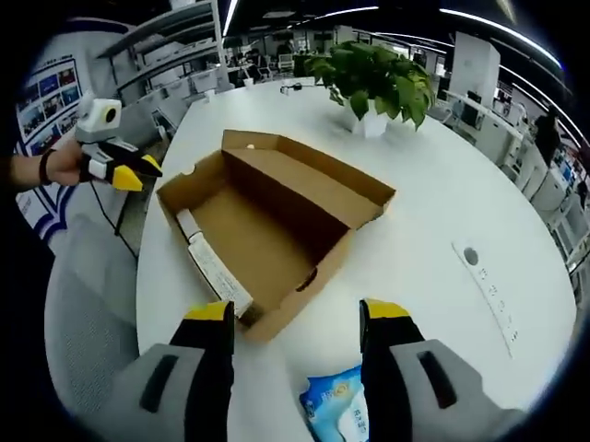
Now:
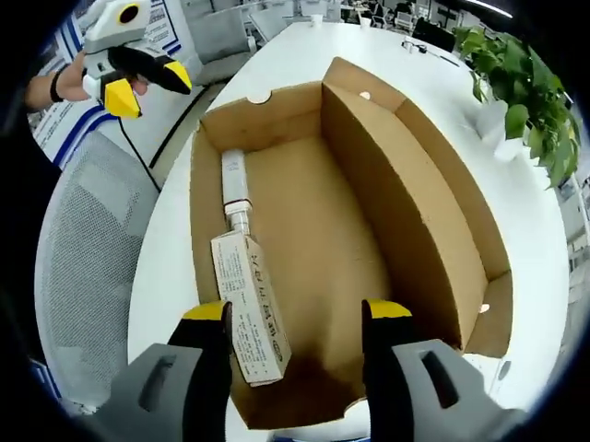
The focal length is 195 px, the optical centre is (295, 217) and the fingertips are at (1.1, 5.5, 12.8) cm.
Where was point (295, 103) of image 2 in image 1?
[211, 167]
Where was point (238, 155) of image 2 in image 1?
[187, 213]
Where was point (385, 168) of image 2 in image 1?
[280, 188]
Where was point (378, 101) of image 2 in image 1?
[261, 147]
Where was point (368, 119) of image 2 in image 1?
[258, 162]
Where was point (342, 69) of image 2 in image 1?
[230, 136]
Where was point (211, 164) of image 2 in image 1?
[173, 220]
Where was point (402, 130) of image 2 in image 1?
[283, 158]
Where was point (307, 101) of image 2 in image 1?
[217, 164]
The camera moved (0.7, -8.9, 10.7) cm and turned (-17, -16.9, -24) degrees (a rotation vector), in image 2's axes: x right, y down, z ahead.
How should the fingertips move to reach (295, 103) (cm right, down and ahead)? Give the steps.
Match in image 1: (211, 167)
Lens distortion: too large to triangulate
Depth by eye ~ 20.1 cm
Right of the camera ~ 0.0 cm
Down from the camera ~ -13.4 cm
From the fingertips = (right, down, depth) - fingertips = (0.0, -13.4, 20.1) - (1.1, 5.5, 12.8) = (-1.1, -18.9, 7.3) cm
Is that point where the fingertips would close? no
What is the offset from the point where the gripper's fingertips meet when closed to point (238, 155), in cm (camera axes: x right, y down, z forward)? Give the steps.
Match in image 1: (187, 213)
Lens distortion: too large to triangulate
Depth by eye ~ 22.5 cm
Right of the camera ~ -7.1 cm
Down from the camera ~ -7.7 cm
From the fingertips = (right, down, depth) - fingertips = (-7.1, -7.7, 22.5) - (1.1, 5.5, 12.8) = (-8.2, -13.2, 9.7) cm
Is that point where the fingertips would close? no
